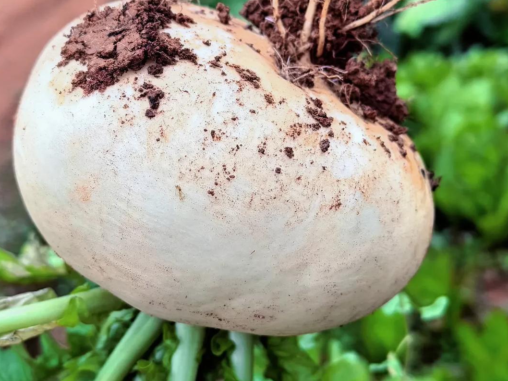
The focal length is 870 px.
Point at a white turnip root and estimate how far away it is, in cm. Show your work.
Location: (222, 187)
Opposite edges: (18, 131), (425, 246)
Size in the image = √((425 − 18)² + (246 − 131)²) = 423 px
Physical size ≈ 13.3 cm
Depth = focal length × physical size / size in the image = 870 × 13.3 / 423 = 27.4 cm
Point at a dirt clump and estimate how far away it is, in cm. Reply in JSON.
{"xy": [335, 54], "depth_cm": 32.7}
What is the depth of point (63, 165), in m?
0.277
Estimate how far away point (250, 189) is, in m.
0.265
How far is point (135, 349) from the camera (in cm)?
32.3
